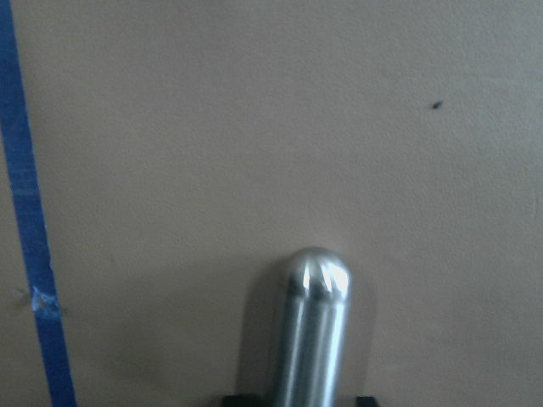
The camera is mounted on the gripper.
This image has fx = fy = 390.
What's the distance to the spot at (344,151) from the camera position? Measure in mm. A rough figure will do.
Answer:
131 mm
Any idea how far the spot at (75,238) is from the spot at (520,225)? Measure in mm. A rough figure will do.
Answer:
155 mm
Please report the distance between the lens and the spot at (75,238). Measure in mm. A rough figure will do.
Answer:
138 mm
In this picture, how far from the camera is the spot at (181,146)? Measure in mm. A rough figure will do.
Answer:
131 mm
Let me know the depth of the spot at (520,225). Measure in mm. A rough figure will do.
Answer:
137 mm
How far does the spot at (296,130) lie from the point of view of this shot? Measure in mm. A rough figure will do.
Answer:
129 mm
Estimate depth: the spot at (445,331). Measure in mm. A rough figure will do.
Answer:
147 mm
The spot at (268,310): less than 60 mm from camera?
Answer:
nope
